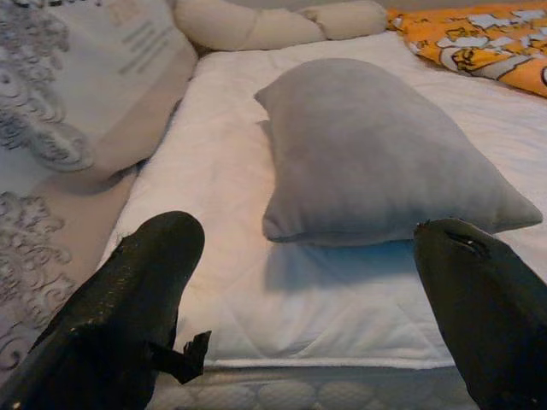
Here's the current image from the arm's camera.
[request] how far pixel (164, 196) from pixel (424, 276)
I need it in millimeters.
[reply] approx. 479 millimeters
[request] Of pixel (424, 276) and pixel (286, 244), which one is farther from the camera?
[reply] pixel (286, 244)
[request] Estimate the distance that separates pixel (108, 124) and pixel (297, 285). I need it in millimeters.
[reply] approx. 396 millimeters
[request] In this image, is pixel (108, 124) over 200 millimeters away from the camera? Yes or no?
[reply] yes
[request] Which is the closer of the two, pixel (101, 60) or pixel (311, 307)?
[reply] pixel (311, 307)
